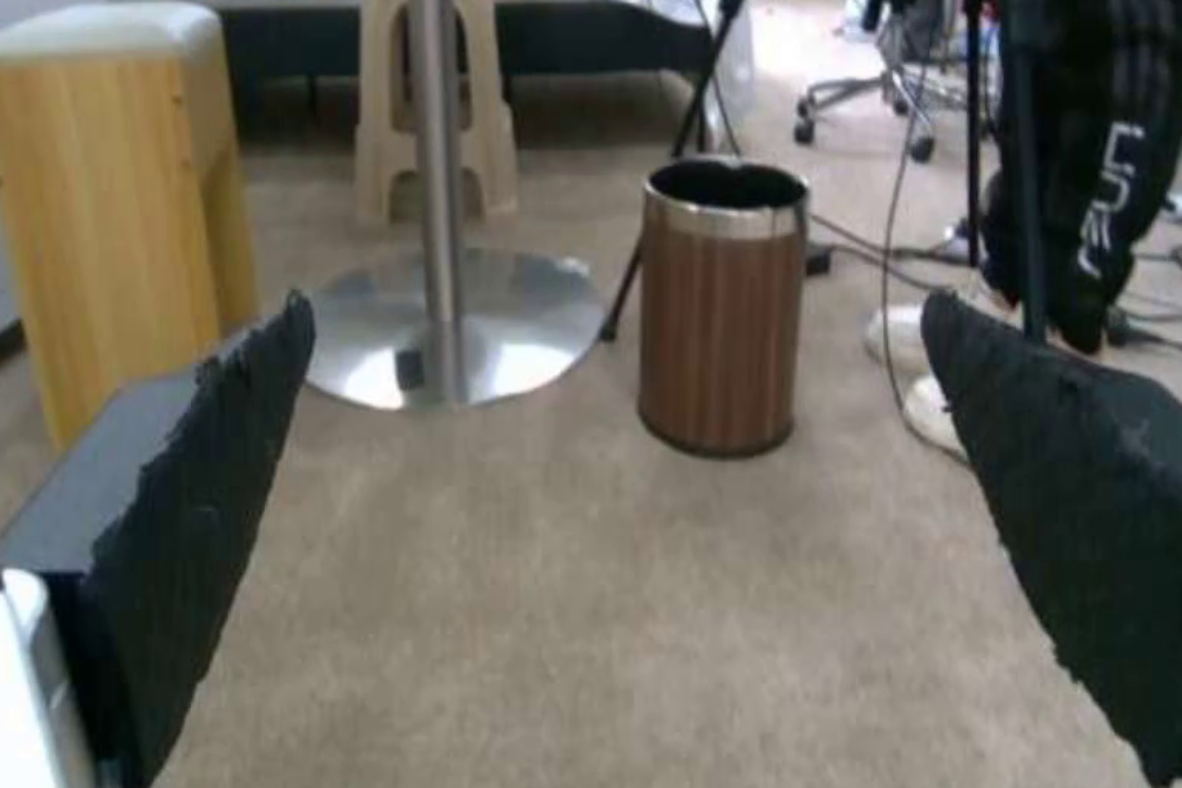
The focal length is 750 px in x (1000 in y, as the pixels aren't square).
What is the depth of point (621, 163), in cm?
208.6
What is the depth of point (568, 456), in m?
0.98
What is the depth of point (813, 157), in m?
2.08
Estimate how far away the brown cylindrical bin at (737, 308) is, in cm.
94.1
